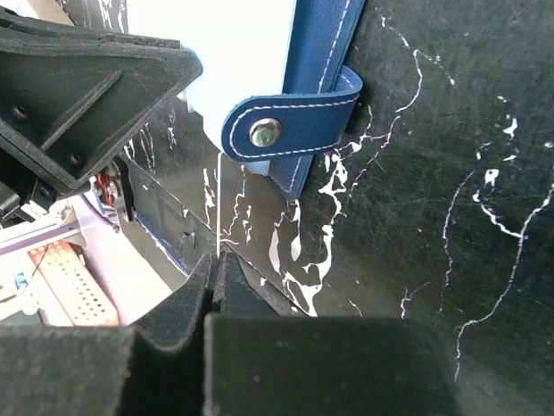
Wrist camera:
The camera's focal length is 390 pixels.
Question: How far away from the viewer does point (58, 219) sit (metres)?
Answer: The depth is 0.736 m.

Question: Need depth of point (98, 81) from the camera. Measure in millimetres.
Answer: Looks like 159 mm.

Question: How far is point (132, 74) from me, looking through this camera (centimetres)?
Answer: I'd estimate 16.4 cm.

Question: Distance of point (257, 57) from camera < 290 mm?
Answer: Yes.

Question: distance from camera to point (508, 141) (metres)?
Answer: About 0.102 m.

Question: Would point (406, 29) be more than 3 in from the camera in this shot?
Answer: Yes.

